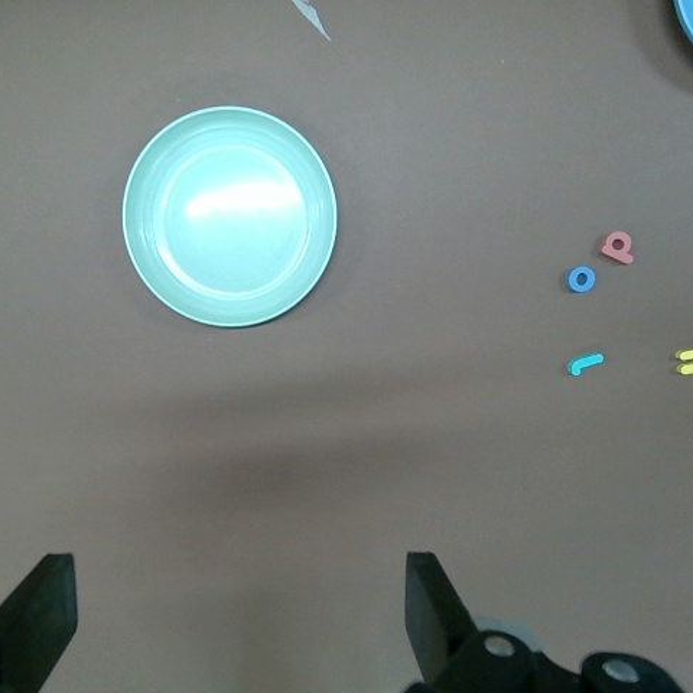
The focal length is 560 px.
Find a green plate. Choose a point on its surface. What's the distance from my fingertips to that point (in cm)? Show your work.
Where the fingertips would meet: at (242, 564), depth ≈ 16.4 cm
Green plate: at (230, 208), depth ≈ 53.1 cm
Ahead = object depth − fingertip depth = 53.1 − 16.4 = 36.7 cm
Right of the fingertips ≈ -3.4 cm
Down from the fingertips ≈ -19.9 cm
Straight-line distance = √(ahead² + right² + down²) = √(36.7² + (-3.4)² + (-19.9)²) = 41.9 cm
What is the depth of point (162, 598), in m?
0.600
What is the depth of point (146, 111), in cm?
52.3
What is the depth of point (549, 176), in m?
0.526
